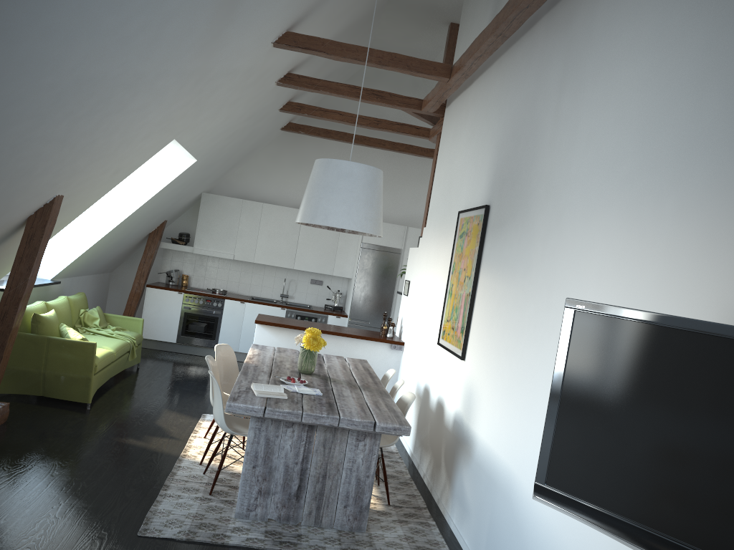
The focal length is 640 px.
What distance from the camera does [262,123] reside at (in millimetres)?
8247

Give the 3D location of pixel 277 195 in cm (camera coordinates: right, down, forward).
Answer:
(-141, -125, 995)

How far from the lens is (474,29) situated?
6.21 m

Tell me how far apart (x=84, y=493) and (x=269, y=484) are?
1.17 m

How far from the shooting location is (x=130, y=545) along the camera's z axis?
3.47 meters

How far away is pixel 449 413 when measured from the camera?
4.96 metres

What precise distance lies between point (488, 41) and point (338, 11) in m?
2.15

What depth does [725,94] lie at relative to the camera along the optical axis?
2230mm

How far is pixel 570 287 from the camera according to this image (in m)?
3.19

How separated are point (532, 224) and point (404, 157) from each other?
6511 millimetres

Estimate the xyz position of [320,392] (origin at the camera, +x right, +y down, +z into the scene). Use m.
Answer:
(-0.32, 0.82, 4.43)

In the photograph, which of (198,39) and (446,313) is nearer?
(198,39)

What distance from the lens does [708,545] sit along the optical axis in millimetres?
1589

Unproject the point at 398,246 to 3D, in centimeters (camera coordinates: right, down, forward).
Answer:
(46, -42, 944)

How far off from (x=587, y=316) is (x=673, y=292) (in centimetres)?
65

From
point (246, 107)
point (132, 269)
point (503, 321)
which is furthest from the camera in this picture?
point (132, 269)

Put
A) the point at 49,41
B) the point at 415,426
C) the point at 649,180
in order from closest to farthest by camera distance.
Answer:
the point at 649,180 < the point at 49,41 < the point at 415,426

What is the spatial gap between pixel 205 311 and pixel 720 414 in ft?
26.8

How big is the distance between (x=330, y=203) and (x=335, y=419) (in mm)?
1635

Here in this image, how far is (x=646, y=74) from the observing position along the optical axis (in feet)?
9.14

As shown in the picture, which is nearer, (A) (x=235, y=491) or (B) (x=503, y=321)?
(B) (x=503, y=321)

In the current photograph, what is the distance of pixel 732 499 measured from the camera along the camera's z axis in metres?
1.56

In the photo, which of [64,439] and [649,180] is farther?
[64,439]
